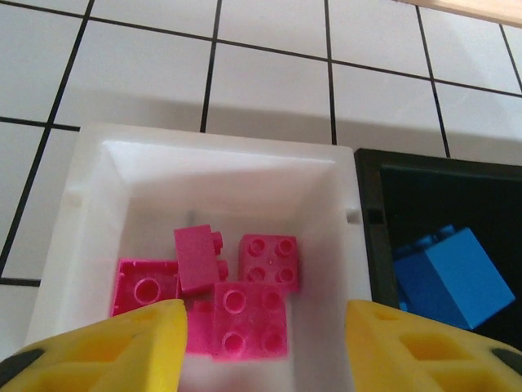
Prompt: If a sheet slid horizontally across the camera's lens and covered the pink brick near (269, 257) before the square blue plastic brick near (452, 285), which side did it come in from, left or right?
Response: left

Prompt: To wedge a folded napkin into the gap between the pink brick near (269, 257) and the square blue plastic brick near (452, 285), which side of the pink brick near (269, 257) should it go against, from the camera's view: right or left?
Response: right

